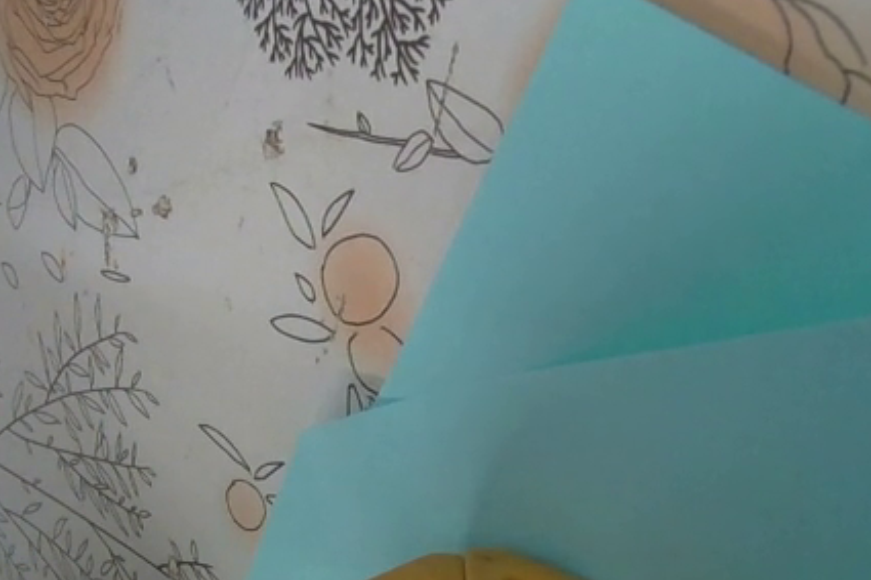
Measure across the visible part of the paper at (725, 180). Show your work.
Actual size ≈ 2.7 cm
Opposite edges: (700, 30), (751, 331)
Apparent size = √((751 - 700)² + (331 - 30)²) = 305 px
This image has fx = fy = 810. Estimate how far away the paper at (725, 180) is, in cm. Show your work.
Depth = focal length · actual size / apparent size = 810 · 2.7 / 305 = 7.2 cm
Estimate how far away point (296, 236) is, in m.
0.103
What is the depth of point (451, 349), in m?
0.090
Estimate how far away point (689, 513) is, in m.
0.074
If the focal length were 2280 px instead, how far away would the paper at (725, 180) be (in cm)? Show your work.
Depth = focal length · actual size / apparent size = 2280 · 2.7 / 305 = 20.2 cm
